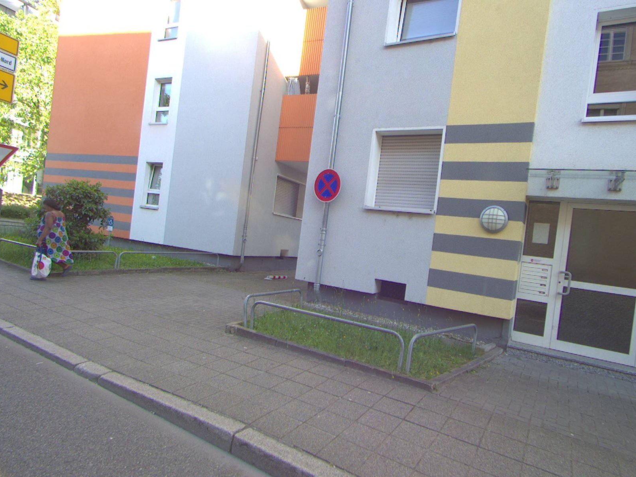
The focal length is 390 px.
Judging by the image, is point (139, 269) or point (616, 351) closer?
point (616, 351)

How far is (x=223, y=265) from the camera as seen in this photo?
40.2 feet

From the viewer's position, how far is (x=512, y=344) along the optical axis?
5701 millimetres

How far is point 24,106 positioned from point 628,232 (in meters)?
43.3

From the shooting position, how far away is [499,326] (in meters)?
5.80

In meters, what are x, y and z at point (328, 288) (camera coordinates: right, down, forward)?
(0.21, 0.90, 7.33)

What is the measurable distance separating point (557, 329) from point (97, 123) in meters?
16.0

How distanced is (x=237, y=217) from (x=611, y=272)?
9402 mm

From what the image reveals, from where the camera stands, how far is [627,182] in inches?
193

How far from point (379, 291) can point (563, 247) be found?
2.92 meters

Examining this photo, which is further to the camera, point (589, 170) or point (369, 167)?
point (369, 167)

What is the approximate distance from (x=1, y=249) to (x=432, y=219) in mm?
10216

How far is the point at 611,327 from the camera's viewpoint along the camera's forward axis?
5.29 m

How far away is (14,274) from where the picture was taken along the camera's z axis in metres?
8.19

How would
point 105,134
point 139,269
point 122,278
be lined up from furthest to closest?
point 105,134 > point 139,269 > point 122,278

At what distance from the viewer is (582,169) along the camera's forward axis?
17.3 feet

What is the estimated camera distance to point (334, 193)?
704cm

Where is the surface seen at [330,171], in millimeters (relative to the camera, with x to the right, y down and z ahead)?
(233, -1157, 7135)

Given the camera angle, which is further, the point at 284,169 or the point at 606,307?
the point at 284,169

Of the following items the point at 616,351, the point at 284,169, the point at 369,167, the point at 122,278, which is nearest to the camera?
the point at 616,351

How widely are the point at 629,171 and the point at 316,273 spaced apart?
4957mm

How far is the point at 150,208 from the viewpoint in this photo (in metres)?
13.6

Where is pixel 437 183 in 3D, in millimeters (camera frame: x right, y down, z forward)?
(2021, -882, 6569)
